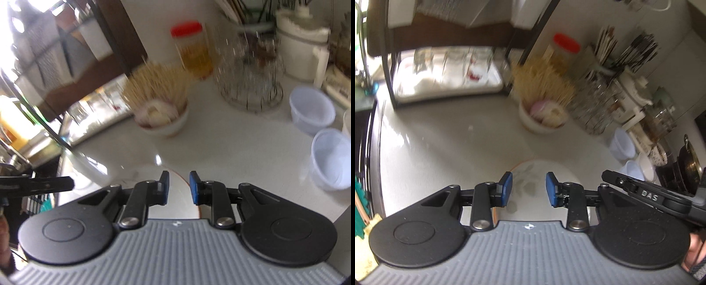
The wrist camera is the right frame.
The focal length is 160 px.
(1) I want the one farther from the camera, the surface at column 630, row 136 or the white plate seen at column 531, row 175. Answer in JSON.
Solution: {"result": "surface at column 630, row 136"}
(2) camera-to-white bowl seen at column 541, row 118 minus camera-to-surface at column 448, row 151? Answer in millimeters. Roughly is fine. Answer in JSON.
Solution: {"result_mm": 45}
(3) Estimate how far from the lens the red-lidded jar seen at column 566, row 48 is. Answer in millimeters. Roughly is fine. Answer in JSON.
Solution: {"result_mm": 427}
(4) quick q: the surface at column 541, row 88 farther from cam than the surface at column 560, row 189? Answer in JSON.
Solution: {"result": true}
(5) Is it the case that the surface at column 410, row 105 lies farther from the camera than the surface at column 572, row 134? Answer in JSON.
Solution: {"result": false}
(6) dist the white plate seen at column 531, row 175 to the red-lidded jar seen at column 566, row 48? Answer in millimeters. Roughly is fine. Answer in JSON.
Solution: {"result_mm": 371}
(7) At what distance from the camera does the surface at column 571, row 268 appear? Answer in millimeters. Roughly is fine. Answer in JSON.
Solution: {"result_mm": 37}
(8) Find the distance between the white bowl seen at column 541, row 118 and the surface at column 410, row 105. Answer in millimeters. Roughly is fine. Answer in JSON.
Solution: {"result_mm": 287}
